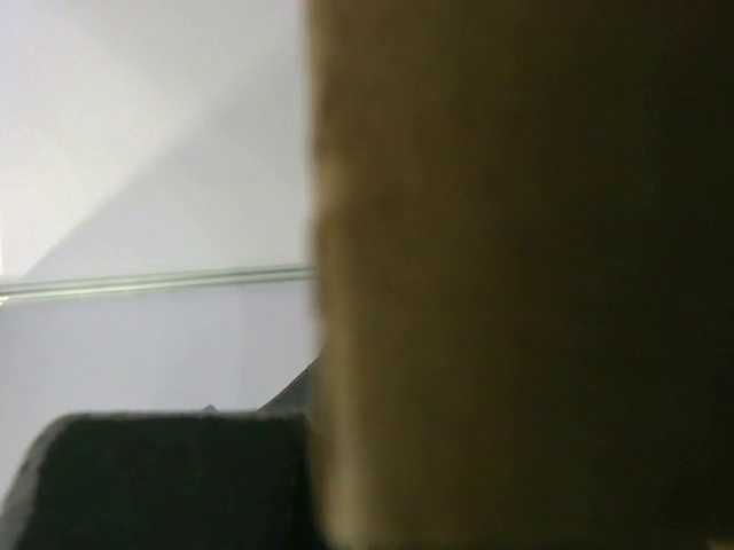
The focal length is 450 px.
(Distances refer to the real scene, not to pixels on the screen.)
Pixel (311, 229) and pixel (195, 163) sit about 0.26 m from each other.
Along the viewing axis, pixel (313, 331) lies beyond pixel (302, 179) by 0.20 m.
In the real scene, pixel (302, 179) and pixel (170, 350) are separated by 0.47 m, point to point.
